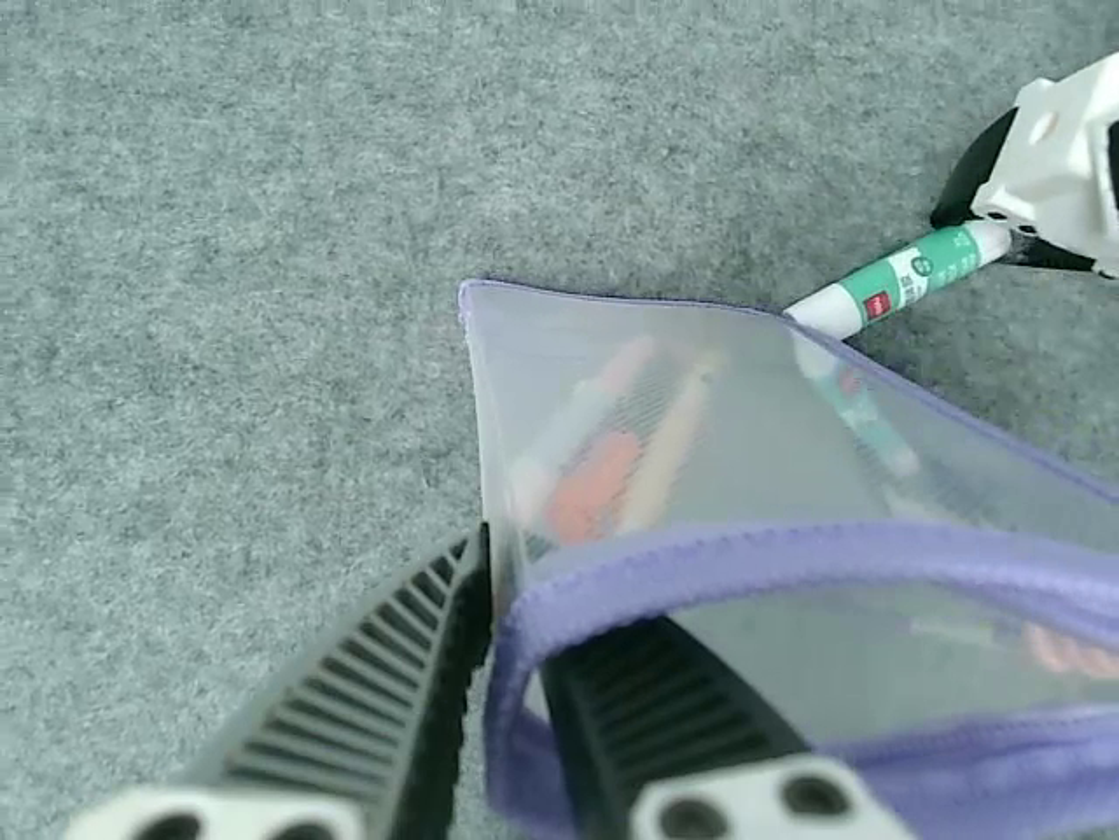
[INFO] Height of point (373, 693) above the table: 187 mm.
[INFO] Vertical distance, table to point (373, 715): 190 mm.
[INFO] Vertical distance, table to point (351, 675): 184 mm.
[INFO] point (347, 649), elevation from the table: 179 mm.
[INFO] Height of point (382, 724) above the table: 192 mm.
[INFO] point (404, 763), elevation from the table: 197 mm.
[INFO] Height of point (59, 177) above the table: 0 mm.
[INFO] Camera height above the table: 287 mm.
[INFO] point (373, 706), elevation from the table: 189 mm.
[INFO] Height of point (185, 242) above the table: 0 mm.
